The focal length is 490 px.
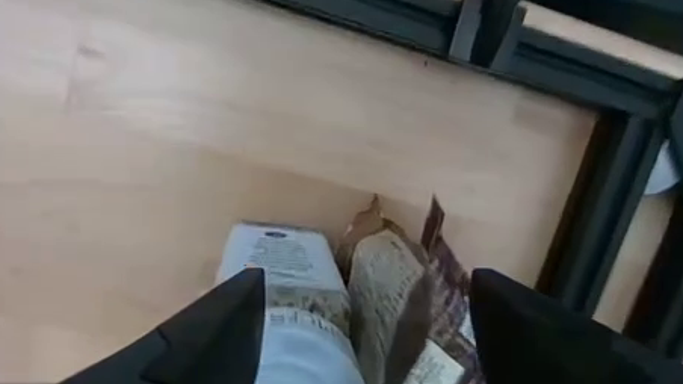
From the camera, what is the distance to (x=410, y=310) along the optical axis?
0.132 m

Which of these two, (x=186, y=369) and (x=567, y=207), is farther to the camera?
(x=567, y=207)

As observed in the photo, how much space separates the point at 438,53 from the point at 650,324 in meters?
0.165

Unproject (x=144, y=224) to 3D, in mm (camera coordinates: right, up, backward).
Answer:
(-85, -14, -206)

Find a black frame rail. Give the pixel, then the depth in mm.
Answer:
(606,215), 217 mm

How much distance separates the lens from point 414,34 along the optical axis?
0.194 meters

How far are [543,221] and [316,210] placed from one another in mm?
106

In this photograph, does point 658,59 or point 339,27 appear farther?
point 658,59

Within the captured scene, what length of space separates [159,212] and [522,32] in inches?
6.45

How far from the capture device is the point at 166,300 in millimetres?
213

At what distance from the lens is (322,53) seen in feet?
0.666

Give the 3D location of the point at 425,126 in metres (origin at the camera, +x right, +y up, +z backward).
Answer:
(0.036, 0.028, -0.215)

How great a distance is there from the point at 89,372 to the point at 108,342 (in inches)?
6.99

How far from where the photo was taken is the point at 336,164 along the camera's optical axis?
8.36 inches

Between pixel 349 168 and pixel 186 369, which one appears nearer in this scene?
pixel 186 369

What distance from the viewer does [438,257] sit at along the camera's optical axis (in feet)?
0.676

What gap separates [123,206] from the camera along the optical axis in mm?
203

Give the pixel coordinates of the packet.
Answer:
(423,327)

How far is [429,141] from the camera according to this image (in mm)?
216
